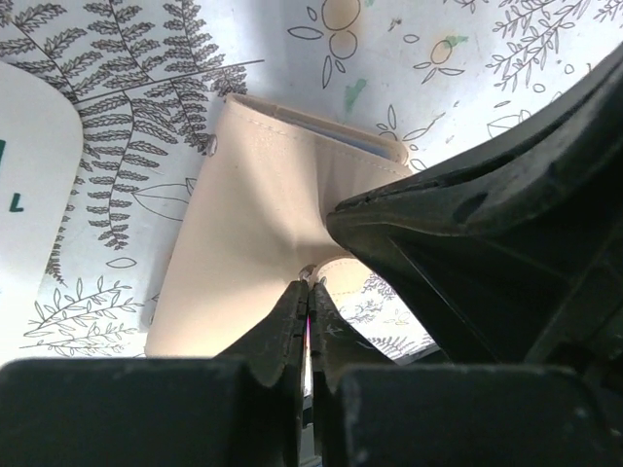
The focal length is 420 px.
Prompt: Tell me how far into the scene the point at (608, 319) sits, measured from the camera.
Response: 2.4 in.

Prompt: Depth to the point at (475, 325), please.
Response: Somewhere near 4.0 in.

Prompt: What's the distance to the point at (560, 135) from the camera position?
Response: Looks like 2.6 in.

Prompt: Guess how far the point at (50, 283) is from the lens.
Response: 5.5 in from the camera.

